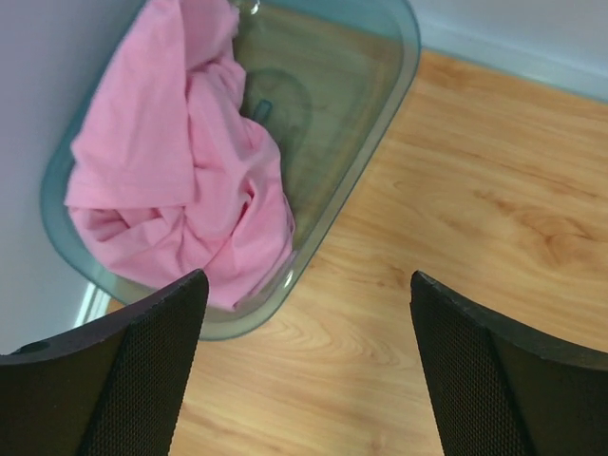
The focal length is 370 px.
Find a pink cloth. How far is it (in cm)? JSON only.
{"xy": [176, 190], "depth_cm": 33.6}
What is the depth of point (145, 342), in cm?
9.4
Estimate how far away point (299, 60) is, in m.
0.404
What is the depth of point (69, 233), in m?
0.333
